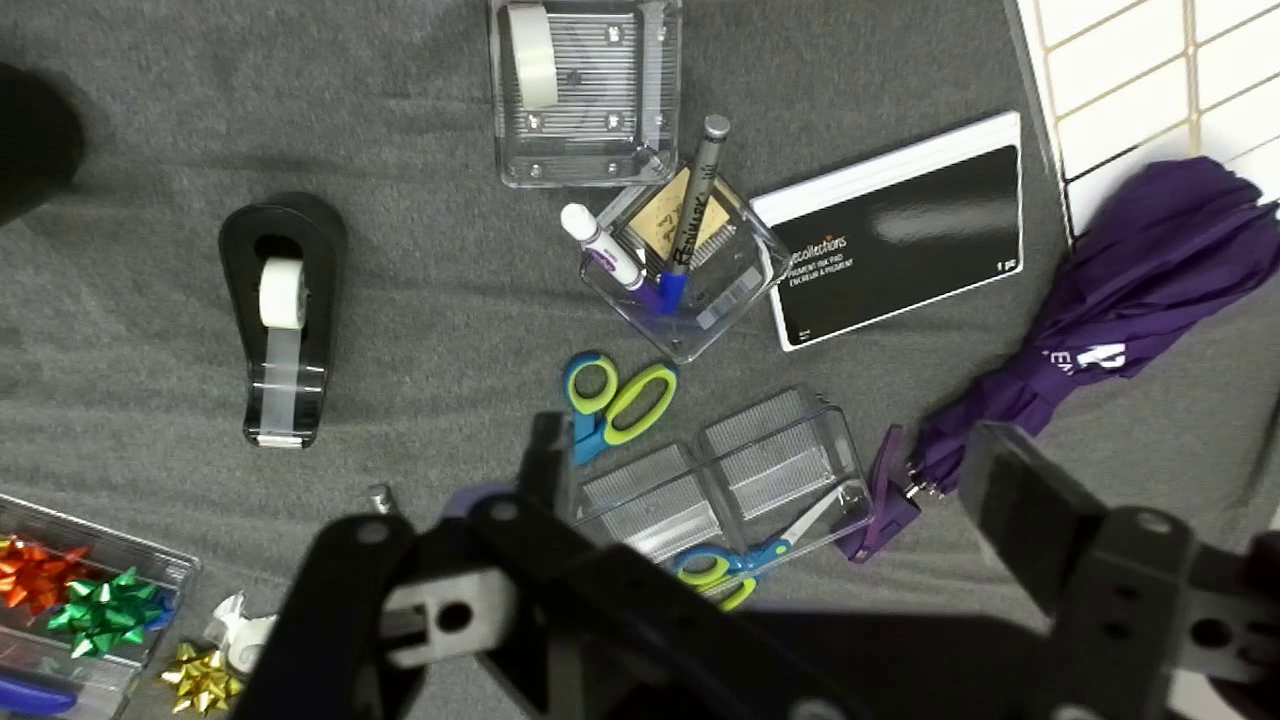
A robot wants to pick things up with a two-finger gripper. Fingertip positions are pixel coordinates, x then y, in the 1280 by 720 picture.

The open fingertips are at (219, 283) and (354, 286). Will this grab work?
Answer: Yes

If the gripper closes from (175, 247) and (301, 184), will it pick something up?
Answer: No

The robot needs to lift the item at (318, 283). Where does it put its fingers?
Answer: [[223, 322], [353, 326]]

